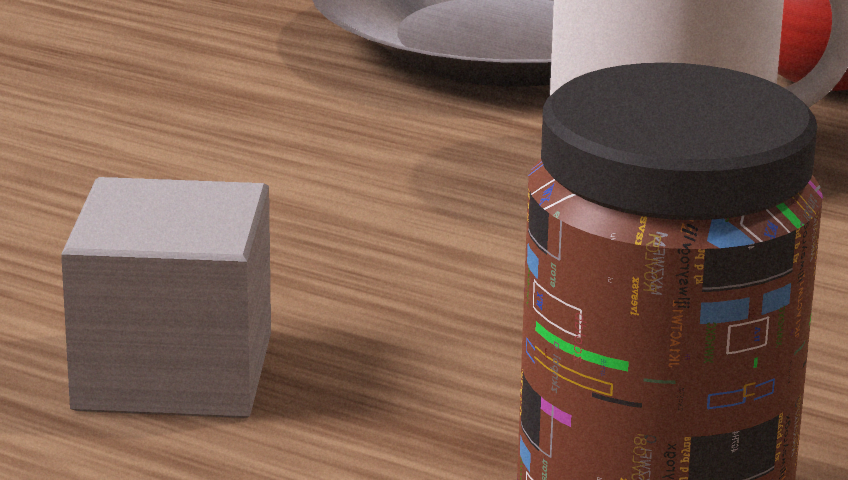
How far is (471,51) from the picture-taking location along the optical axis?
903mm

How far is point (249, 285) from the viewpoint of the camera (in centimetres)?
63.6

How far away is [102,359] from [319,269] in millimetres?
111

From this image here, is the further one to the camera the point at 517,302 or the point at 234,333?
the point at 517,302

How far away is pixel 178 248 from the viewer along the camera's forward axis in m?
0.632

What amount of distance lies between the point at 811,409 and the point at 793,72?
23.6 cm

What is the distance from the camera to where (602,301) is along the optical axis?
53.9 centimetres

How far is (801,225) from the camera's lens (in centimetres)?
53.9

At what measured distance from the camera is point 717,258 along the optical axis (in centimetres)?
52.9

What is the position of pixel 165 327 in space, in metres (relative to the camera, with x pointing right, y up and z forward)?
(-0.071, -0.024, 0.638)

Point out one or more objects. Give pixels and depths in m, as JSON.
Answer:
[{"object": "cube", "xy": [168, 297], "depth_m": 0.634}]

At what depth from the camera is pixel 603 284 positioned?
0.537 metres

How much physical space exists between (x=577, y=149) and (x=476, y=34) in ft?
1.288

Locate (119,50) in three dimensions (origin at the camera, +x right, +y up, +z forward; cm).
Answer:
(-11.9, 7.4, 91.0)

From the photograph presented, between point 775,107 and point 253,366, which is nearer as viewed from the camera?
point 775,107

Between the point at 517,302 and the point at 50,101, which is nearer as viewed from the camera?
the point at 517,302

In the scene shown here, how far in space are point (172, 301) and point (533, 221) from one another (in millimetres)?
126

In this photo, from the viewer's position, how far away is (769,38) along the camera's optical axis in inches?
30.21
